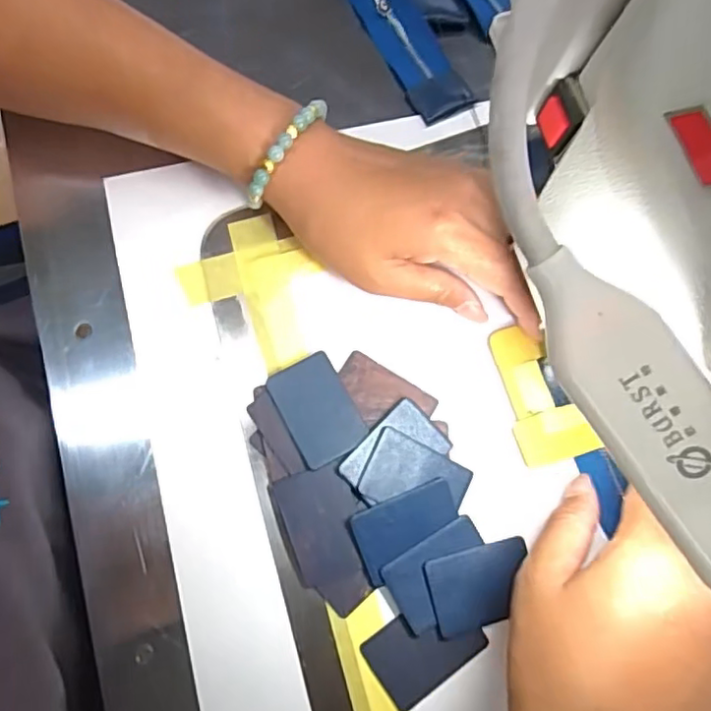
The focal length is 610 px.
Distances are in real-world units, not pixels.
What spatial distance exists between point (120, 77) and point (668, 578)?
31.1cm

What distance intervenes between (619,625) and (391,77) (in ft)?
0.994

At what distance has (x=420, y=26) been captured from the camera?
366mm

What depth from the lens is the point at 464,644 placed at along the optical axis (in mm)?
293

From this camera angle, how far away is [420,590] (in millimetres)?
293

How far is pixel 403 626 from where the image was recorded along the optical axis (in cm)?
29.3

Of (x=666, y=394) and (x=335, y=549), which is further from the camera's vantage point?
(x=335, y=549)

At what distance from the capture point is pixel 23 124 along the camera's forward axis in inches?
12.70

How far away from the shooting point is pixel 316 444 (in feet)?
0.991

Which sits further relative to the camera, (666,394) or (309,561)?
(309,561)

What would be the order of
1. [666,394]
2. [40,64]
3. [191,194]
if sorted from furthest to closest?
1. [191,194]
2. [40,64]
3. [666,394]

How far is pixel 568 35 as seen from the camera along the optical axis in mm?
182

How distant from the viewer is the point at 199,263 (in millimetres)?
323

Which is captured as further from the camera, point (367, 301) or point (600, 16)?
point (367, 301)

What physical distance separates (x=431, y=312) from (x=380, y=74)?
0.151 m

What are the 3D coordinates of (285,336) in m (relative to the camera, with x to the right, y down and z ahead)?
(-0.037, -0.010, 0.317)

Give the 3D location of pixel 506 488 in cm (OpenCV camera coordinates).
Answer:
(7.5, 6.6, 31.2)

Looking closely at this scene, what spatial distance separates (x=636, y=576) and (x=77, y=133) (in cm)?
33.7

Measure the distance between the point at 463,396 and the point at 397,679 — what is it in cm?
13.7

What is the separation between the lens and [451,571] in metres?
0.297

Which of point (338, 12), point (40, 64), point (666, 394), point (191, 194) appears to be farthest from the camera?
point (338, 12)

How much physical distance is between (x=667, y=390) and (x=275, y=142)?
7.81 inches

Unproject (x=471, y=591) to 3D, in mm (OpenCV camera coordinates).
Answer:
(54, 111, 297)
